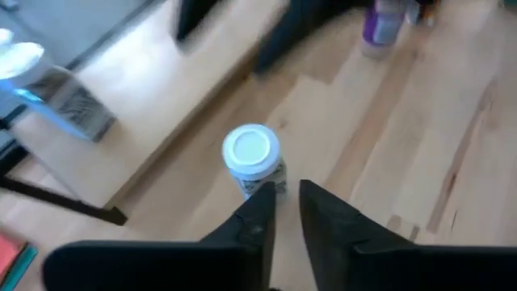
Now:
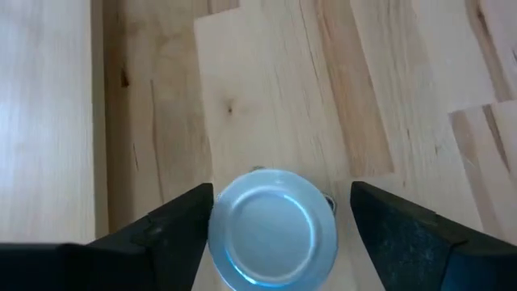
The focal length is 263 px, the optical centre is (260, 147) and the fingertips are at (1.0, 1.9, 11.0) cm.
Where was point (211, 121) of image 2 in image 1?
[268, 123]
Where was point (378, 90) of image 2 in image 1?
[365, 174]
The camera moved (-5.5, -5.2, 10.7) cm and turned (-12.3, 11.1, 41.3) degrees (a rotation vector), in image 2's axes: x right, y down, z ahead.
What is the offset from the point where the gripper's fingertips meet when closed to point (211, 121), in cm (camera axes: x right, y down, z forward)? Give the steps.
Match in image 1: (268, 123)
Lens distortion: small
With the camera's turn undone = (268, 123) rotated by (12.3, -11.1, -41.3) degrees = (181, 87)
Shift in y = 87 - 121 = -34 px
Pixels from centre = 87 - 147 = -60 px
Depth = (focal length · move down - pixels from centre · move ahead) / shift = (263 · (-5.2) - (-60) · 10.7) / (-34) = (-1367.6 - (-642)) / (-34) = -725.6 / (-34) = 21.3 cm
Right of the camera = (x - centre x) · depth / focal length = (211 - 260) · 21.3 / 263 = -4.0 cm
Down from the camera = (y - centre y) · depth / focal length = (121 - 147) · 21.3 / 263 = -2.1 cm
From the fingertips = (right, down, depth) - fingertips = (-4.0, -2.1, 21.3) - (1.0, 1.9, 11.0) = (-5.0, -4.0, 10.3) cm
Is that point where the fingertips would close? no
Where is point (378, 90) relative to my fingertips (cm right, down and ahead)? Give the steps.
Match in image 1: (365, 174)
Lens distortion: small
With the camera's turn undone = (365, 174) rotated by (12.3, -11.1, -41.3) degrees = (288, 65)
Shift in x = 288 - 378 = -90 px
Pixels from centre = 288 - 260 = 28 px
Depth = (focal length · move right - pixels from centre · move ahead) / shift = (263 · (-5.5) - 28 · 10.7) / (-90) = (-1446.5 - 299.6) / (-90) = -1746.1 / (-90) = 19.4 cm
Right of the camera = (x - centre x) · depth / focal length = (378 - 260) · 19.4 / 263 = 8.7 cm
Down from the camera = (y - centre y) · depth / focal length = (90 - 147) · 19.4 / 263 = -4.2 cm
From the fingertips = (right, down, depth) - fingertips = (8.7, -4.2, 19.4) - (1.0, 1.9, 11.0) = (7.7, -6.1, 8.4) cm
Is that point where the fingertips would close? no
